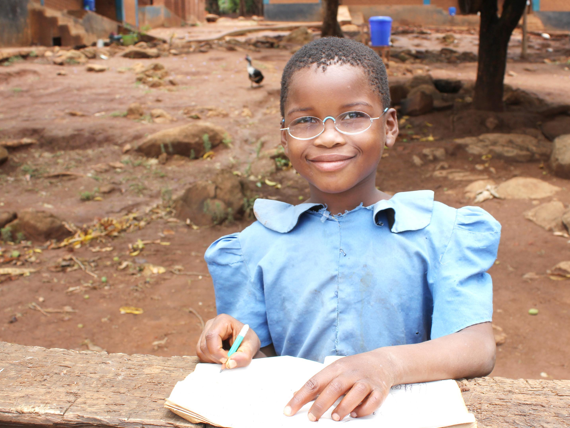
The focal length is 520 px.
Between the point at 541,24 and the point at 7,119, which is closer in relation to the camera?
the point at 7,119

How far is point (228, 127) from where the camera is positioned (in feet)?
23.9

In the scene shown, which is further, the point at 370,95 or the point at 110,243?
the point at 110,243

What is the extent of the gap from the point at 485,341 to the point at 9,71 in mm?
10420

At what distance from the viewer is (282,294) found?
4.27 ft

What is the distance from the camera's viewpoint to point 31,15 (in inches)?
483

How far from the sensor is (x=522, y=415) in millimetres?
956

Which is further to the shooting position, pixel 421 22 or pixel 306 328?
pixel 421 22

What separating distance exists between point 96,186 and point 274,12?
49.0ft

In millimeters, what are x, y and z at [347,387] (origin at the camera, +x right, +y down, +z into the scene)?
(108, 300, 895)

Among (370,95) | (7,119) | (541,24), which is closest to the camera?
(370,95)

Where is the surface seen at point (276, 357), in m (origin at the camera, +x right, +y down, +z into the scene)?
(-0.02, 0.31, 1.14)

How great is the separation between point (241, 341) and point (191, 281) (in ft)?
9.67

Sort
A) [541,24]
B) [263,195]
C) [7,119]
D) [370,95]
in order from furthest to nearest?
1. [541,24]
2. [7,119]
3. [263,195]
4. [370,95]

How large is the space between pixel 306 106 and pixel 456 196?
4.37 m

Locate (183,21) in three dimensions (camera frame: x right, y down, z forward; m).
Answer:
(-4.13, -7.86, 21.46)

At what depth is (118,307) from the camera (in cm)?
367

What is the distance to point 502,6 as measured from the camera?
24.1ft

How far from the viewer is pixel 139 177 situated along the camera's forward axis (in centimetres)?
609

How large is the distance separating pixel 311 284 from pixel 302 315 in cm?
9

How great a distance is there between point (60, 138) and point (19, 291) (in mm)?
3501

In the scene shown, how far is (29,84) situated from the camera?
9.19 meters

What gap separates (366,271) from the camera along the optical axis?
4.03 ft
